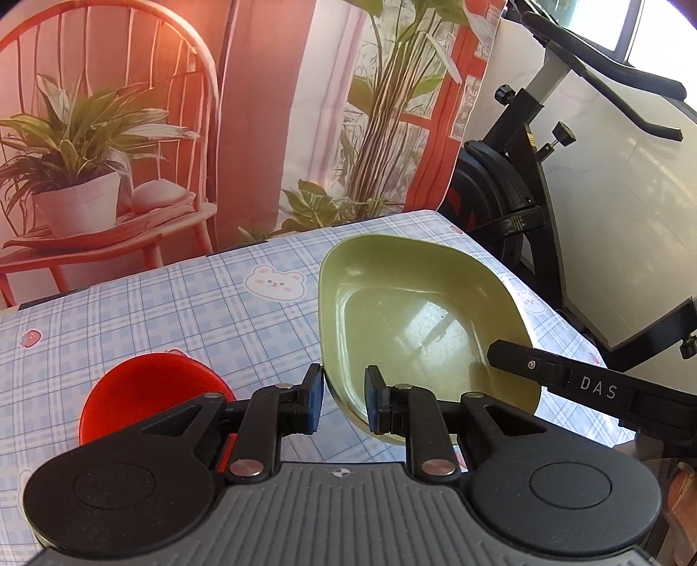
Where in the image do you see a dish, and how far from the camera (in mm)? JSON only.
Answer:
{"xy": [418, 313], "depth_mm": 215}

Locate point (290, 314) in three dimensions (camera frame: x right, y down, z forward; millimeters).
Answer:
(-52, 20, 328)

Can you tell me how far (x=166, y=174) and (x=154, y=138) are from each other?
64 millimetres

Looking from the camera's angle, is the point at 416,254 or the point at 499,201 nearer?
the point at 416,254

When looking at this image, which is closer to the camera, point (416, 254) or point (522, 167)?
point (416, 254)

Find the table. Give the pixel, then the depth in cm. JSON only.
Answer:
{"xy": [182, 304], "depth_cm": 30.8}

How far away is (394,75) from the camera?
0.45m

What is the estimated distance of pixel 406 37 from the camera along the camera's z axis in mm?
397

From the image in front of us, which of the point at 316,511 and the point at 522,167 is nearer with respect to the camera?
the point at 316,511

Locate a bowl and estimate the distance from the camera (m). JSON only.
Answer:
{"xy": [147, 388], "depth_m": 0.202}

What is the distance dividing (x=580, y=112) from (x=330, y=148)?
0.78 m

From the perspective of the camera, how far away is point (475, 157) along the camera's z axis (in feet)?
2.36

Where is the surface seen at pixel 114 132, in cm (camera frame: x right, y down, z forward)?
(-29.2, -21.0, 30.5)

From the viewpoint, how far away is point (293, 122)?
1.483 feet

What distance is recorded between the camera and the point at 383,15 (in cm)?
35.7

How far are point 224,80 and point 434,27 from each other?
358 mm

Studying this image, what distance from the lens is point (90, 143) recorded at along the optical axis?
29.2cm

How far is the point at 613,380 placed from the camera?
0.12 metres

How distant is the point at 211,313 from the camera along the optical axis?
12.14 inches

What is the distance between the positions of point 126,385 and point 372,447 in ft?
0.65
